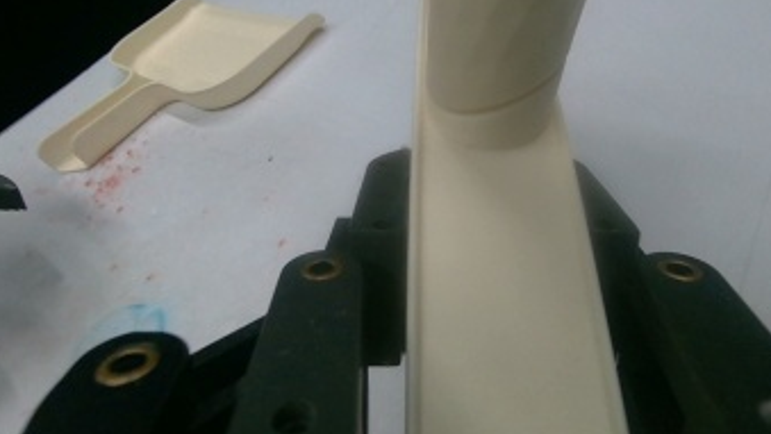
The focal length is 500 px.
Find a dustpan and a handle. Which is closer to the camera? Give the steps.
Dustpan: at (205, 51), depth: about 38.5 cm
Handle: at (89, 137), depth: about 32.0 cm
Compare the depths: 32.0 < 38.5
Closer: handle
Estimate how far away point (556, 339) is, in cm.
6.9
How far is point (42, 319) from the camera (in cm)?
24.6
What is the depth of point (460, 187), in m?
0.087
